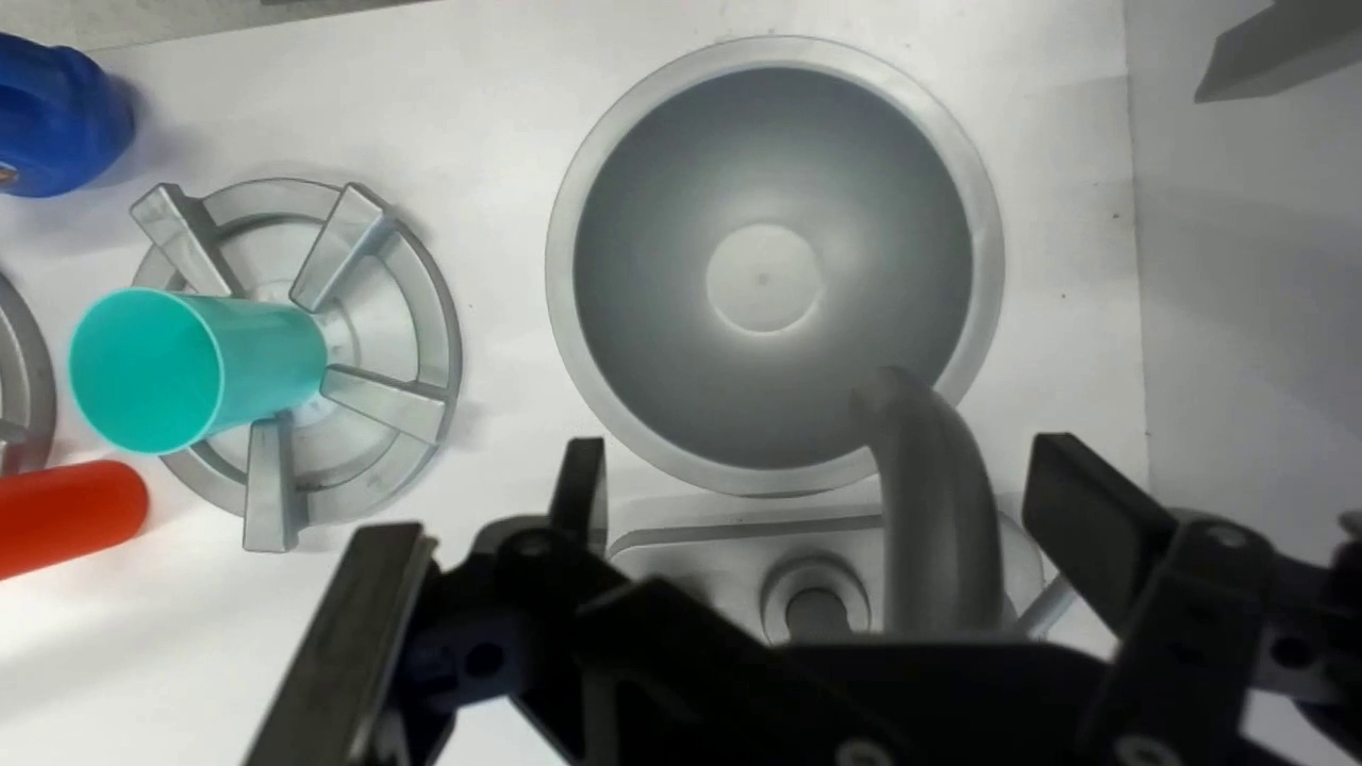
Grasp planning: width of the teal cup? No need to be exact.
Roughly 45 mm.

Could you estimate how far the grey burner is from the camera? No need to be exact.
I'd say 285 mm.

